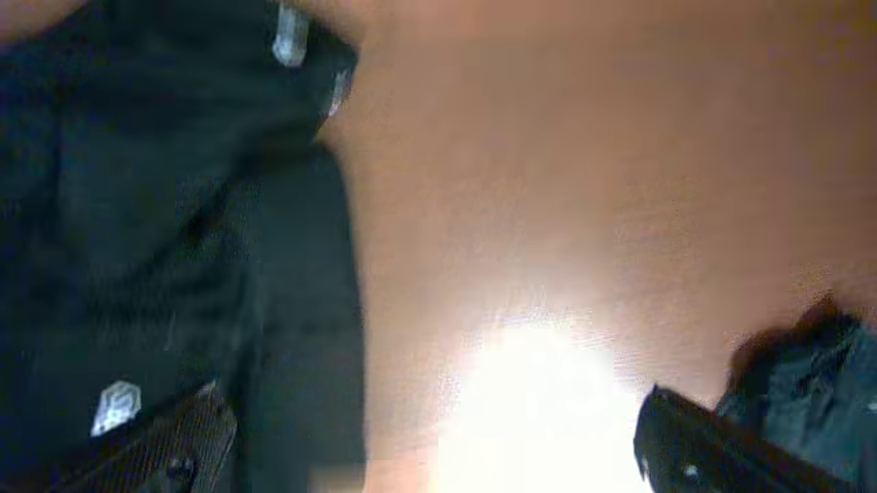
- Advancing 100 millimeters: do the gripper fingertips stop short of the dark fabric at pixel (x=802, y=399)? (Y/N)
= Y
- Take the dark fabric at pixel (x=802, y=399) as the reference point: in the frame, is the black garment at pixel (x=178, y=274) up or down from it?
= up
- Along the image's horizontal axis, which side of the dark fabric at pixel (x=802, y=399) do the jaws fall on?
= left
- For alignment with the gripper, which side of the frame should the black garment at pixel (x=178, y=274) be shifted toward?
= right
